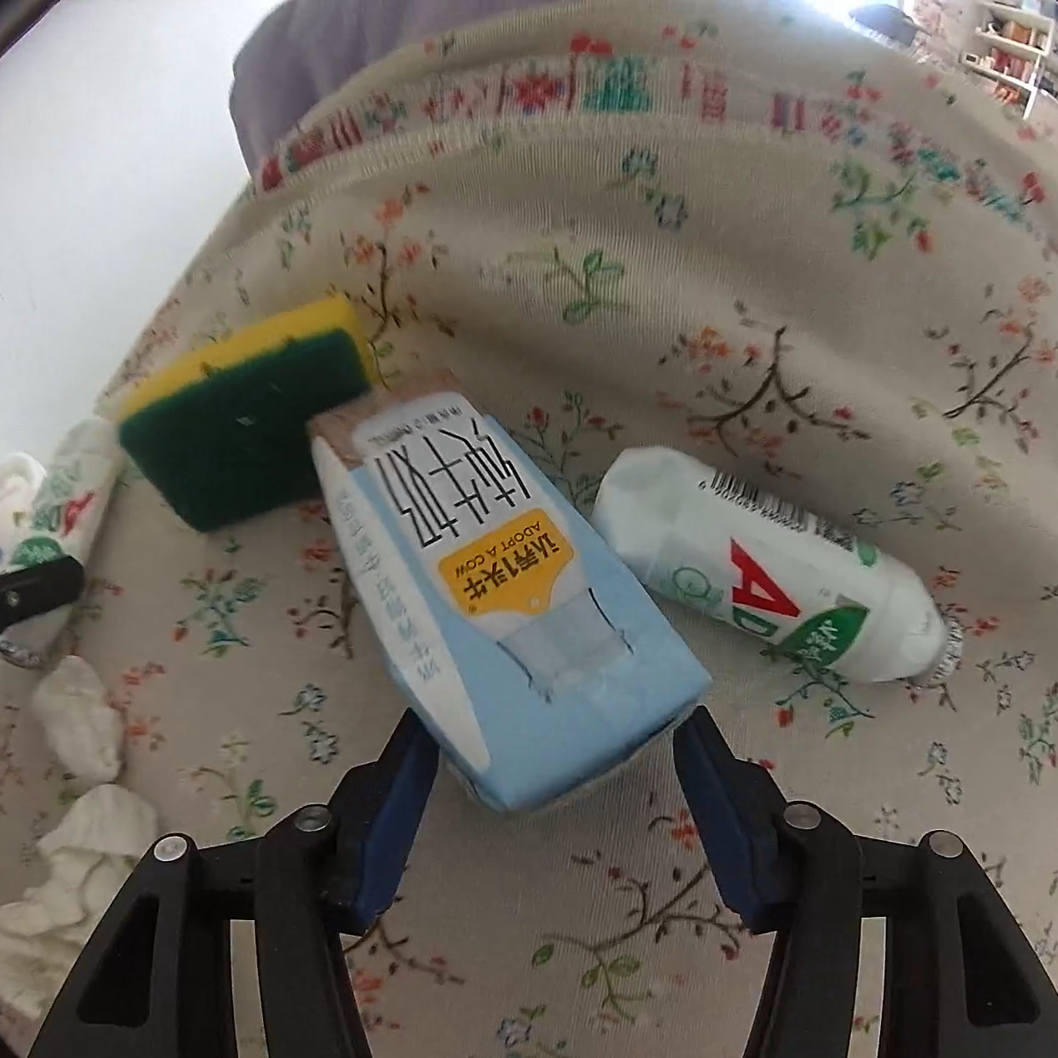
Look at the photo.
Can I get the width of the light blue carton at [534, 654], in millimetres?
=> 50 millimetres
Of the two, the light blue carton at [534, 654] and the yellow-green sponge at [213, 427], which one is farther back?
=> The farther one is the yellow-green sponge.
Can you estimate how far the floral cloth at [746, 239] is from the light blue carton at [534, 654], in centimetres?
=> Around 11.2 centimetres, point to point.
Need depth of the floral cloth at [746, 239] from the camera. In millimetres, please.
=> It's about 100 millimetres away.
